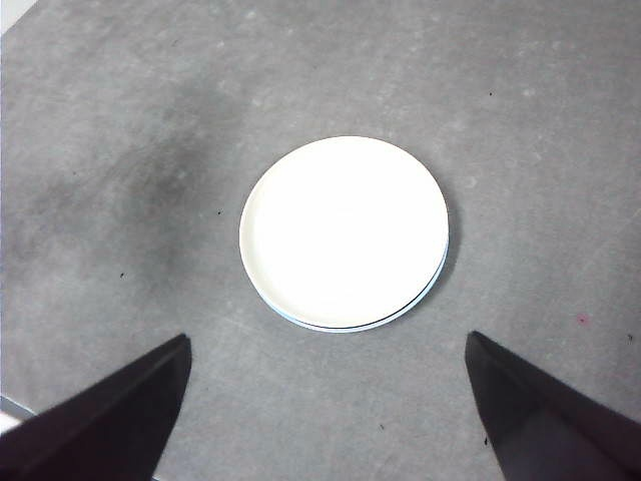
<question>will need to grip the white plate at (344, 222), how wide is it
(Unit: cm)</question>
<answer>20.8 cm</answer>
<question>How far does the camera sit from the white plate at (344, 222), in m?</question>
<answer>0.470 m</answer>
